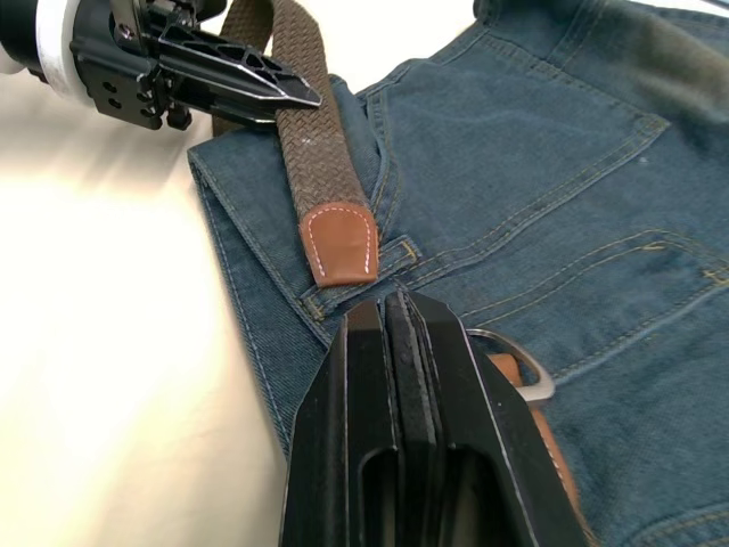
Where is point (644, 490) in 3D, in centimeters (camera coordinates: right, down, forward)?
(8.3, 6.5, 13.0)

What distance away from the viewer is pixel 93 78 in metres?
0.186

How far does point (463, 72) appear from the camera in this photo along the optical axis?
0.902 ft

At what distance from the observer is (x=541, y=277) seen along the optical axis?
185mm

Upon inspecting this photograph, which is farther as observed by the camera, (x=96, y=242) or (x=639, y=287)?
(x=96, y=242)

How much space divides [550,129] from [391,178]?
102 mm

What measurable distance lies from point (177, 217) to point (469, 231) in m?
0.150

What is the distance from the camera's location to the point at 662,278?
0.610 ft

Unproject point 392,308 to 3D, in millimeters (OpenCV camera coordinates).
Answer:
(5, 7, 83)

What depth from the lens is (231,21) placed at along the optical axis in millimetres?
238

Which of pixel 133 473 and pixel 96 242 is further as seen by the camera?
pixel 96 242

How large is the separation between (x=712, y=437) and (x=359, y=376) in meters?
0.142

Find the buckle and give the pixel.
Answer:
[517, 366]

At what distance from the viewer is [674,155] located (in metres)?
0.237

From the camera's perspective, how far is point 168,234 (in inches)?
8.98

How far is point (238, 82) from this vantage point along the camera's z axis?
0.194 metres

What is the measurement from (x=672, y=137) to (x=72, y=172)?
1.131 ft
